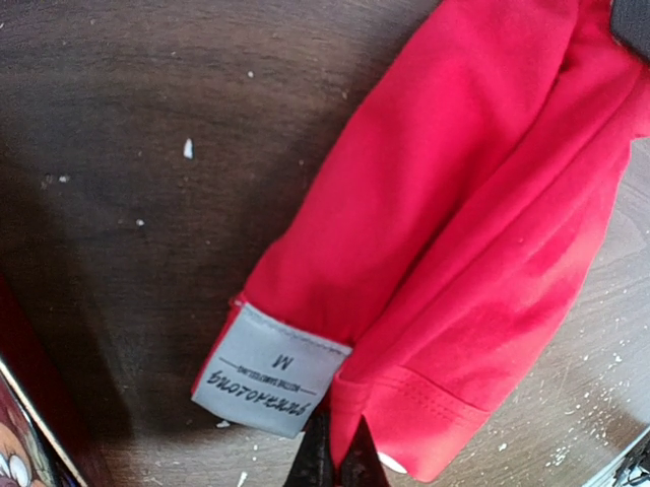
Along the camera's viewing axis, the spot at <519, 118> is 92 millimeters out.
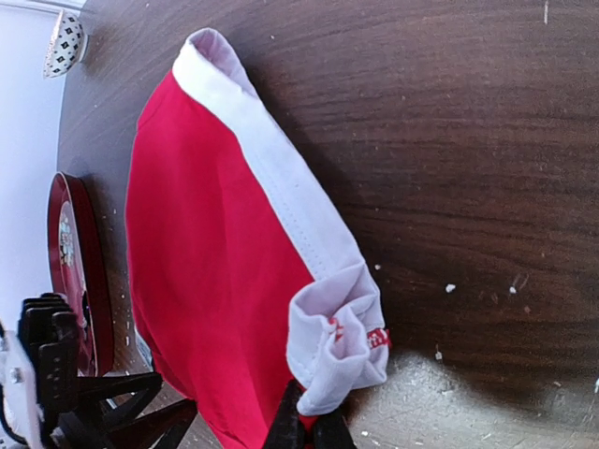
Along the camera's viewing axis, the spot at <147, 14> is 226 millimeters out.
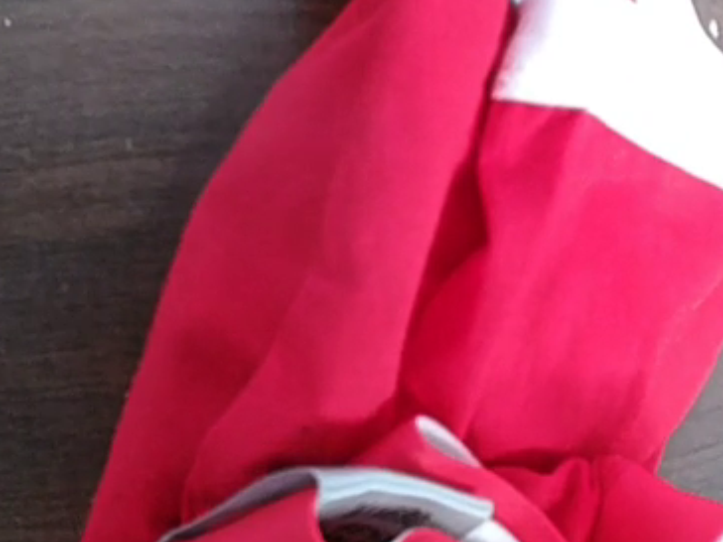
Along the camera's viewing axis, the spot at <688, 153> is 111 millimeters out.
